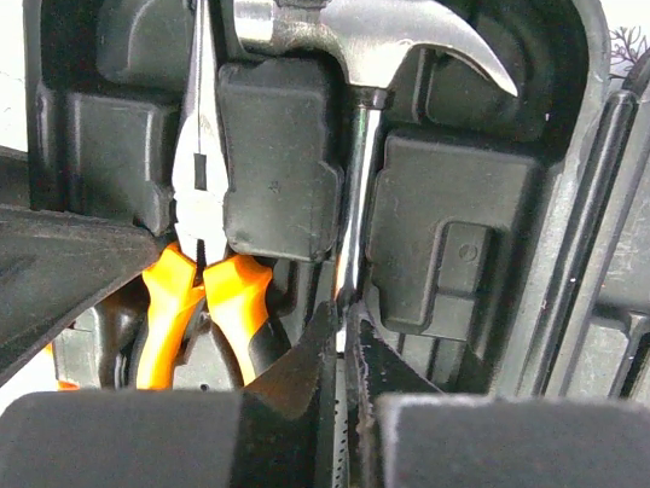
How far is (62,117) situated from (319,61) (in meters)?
0.070

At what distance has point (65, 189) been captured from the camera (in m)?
0.134

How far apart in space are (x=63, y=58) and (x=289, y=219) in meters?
0.071

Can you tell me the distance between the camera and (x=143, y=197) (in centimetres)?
13.1

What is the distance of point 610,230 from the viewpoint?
113 millimetres

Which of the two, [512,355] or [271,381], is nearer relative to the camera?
[271,381]

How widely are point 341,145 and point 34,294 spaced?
8.3cm

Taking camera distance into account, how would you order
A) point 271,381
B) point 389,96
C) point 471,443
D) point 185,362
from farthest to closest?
1. point 185,362
2. point 389,96
3. point 271,381
4. point 471,443

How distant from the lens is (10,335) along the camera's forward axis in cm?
11.7

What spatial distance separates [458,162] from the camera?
0.111 m

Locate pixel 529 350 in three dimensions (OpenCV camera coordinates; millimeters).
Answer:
(55, 29, 123)

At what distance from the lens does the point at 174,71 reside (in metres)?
0.126

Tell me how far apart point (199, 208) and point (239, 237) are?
1.3cm

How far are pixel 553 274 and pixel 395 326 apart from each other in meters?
0.044

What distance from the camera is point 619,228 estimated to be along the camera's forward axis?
0.378 feet

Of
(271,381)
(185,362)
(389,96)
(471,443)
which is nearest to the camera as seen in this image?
(471,443)

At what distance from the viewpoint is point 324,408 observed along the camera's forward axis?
6.7 cm

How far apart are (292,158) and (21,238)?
0.065m

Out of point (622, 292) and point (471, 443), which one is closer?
point (471, 443)

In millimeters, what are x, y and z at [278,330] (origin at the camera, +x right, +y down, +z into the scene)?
(-14, 27, 147)

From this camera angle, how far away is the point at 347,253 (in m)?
0.126

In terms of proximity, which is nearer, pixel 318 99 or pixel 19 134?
pixel 318 99

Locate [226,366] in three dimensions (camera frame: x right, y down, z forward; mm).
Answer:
(-31, 39, 150)
